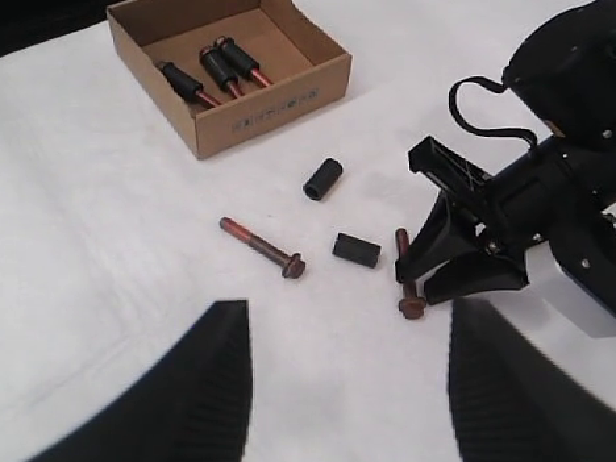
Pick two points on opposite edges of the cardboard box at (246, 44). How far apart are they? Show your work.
True span ≈ 16.1 cm
Opposite edges: (144, 88), (307, 18)
Span in pixels = √((307 - 144)² + (88 - 18)²) = 177 px
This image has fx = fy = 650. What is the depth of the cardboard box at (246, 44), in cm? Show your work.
Depth = focal length × true span / span in pixels = 650 × 16.1 / 177 = 59.1 cm
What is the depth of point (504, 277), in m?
0.391
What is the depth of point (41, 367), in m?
0.420
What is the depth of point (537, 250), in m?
0.373
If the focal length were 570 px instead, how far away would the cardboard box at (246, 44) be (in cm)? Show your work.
Depth = focal length × true span / span in pixels = 570 × 16.1 / 177 = 51.8 cm
